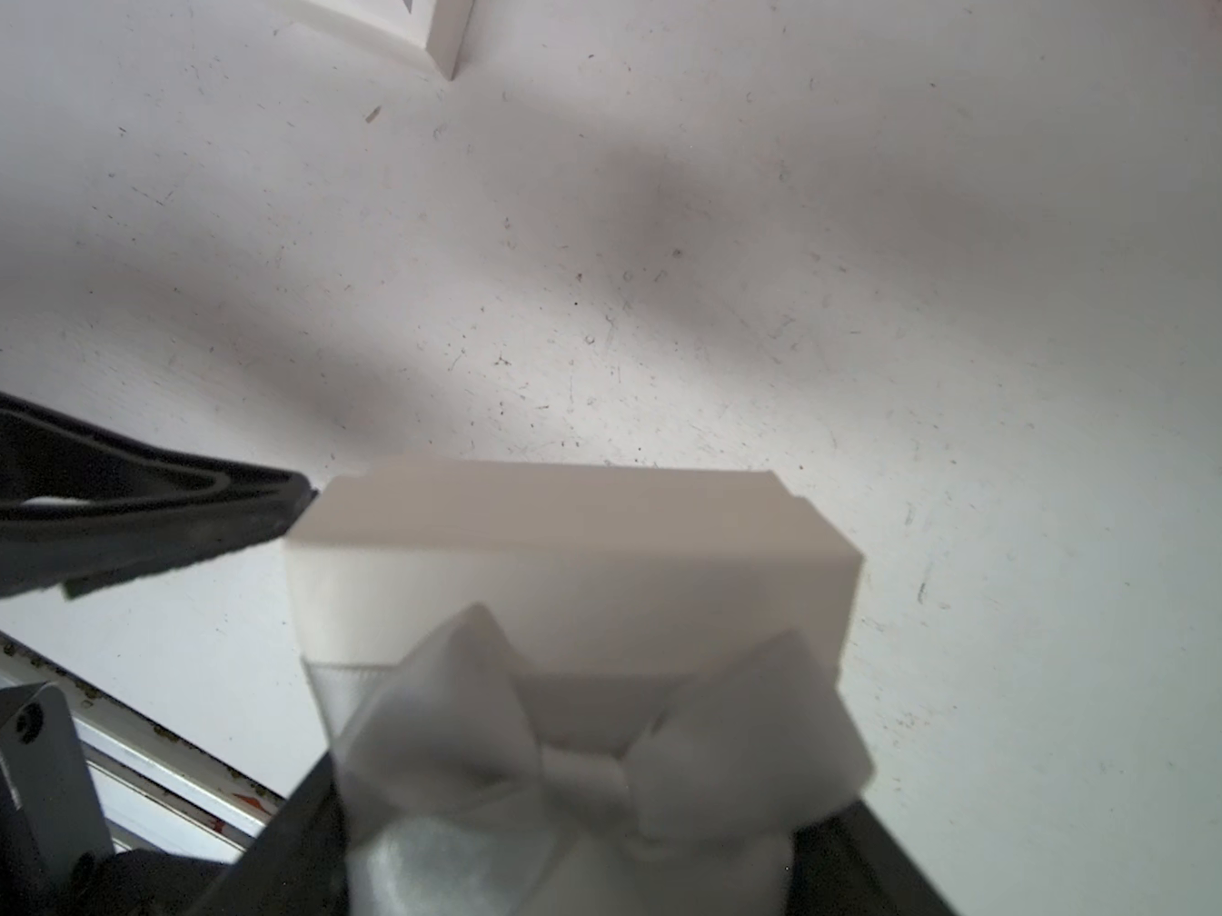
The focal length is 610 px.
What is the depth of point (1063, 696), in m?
0.257
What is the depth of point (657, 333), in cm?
25.4
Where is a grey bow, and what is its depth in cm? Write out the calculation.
Location: (471, 801)
Endpoints: (337, 784), (862, 784)
Span in pixels = 862 − 337 = 525 px
True span ≈ 6.4 cm
Depth = focal length × true span / span in pixels = 610 × 6.4 / 525 = 7.4 cm
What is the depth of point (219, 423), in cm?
27.4
